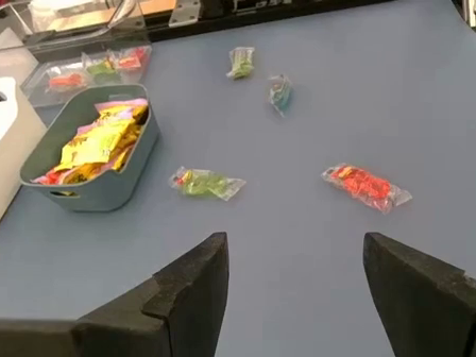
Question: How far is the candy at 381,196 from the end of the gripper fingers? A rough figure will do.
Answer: The separation between the fingertips and the candy at 381,196 measures 23cm.

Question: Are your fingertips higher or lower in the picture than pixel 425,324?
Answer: The fingertips are higher in the picture.

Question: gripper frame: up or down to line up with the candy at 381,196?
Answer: In gripper coordinates, pointing straight at the candy at 381,196 requires the gripper to move down.

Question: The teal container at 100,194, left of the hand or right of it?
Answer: In this image, the teal container at 100,194 sits on the gripper's left.

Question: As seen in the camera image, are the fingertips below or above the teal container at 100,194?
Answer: In the camera image, the fingertips are below the teal container at 100,194.

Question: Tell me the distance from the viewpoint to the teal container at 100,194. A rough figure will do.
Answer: The teal container at 100,194 is at a depth of 34cm.

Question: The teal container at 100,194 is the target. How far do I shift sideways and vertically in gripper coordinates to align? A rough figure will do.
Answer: To line the gripper up with the teal container at 100,194 in its own frame, it should move 18cm left and 6cm down.

